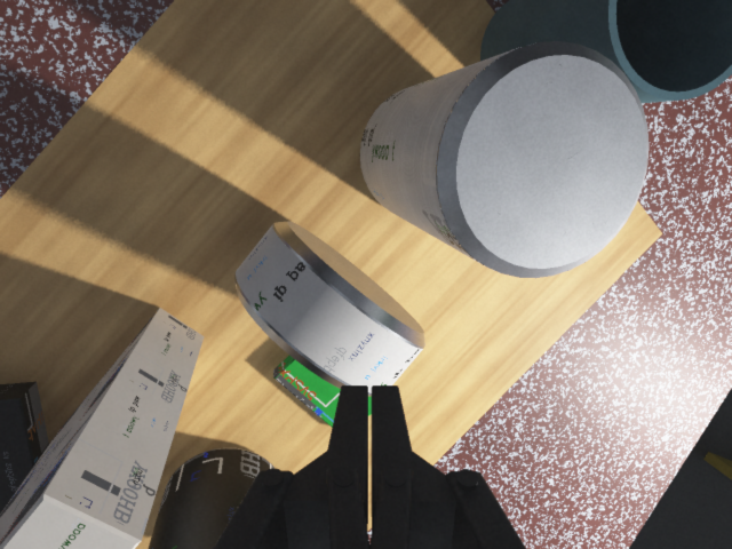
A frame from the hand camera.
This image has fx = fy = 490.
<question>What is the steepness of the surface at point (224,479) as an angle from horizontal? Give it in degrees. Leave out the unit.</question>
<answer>90</answer>
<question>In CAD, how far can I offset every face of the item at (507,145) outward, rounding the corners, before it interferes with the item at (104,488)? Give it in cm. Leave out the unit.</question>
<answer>11.3</answer>
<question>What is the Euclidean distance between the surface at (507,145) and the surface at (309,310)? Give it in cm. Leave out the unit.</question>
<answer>8.7</answer>
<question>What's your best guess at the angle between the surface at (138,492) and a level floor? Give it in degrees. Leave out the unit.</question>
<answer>90</answer>
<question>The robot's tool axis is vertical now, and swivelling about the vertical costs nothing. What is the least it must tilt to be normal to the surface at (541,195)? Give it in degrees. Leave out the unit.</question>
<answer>0</answer>
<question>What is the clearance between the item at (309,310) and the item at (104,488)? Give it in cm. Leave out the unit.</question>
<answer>4.3</answer>
